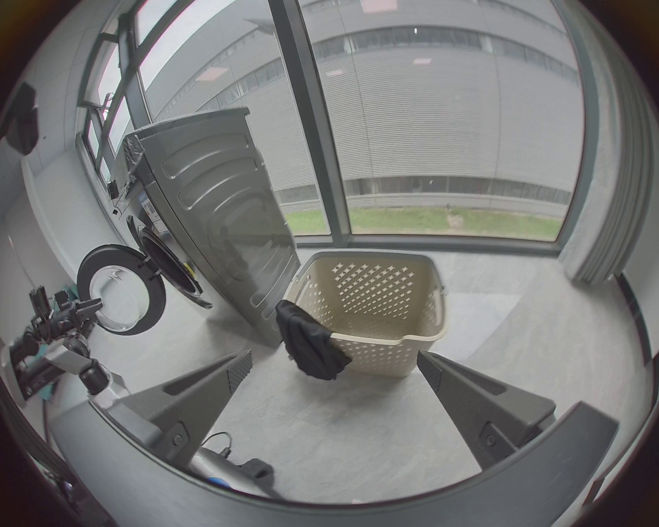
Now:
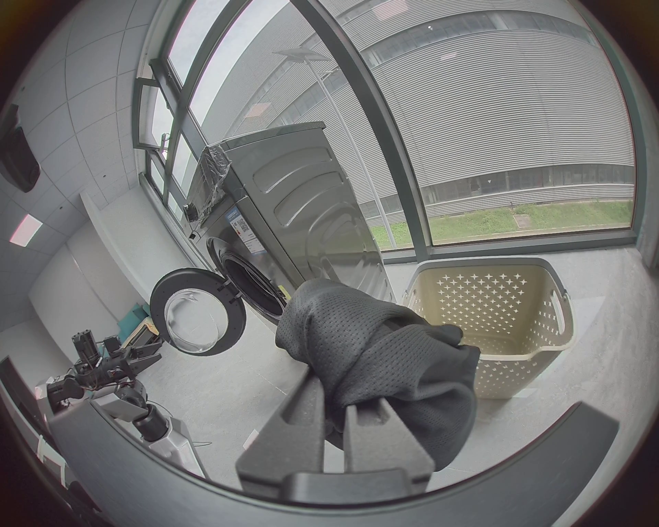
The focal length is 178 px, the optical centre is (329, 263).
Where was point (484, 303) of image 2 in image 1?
[377, 291]
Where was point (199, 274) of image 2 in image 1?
[120, 251]
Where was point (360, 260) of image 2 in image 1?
[267, 241]
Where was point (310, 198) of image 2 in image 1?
[217, 182]
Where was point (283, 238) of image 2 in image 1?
[185, 220]
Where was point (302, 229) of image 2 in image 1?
[205, 211]
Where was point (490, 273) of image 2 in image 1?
[380, 265]
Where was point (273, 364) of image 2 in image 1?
[196, 341]
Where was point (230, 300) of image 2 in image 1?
[150, 277]
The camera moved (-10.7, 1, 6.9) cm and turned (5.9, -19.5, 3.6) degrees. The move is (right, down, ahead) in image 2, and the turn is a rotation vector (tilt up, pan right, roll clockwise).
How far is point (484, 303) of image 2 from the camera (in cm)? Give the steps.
In image 1: (377, 291)
Lens distortion: too large to triangulate
Depth: about 42.4 cm
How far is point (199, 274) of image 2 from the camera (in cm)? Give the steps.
In image 1: (120, 251)
Lens distortion: too large to triangulate
Depth: about 63.5 cm
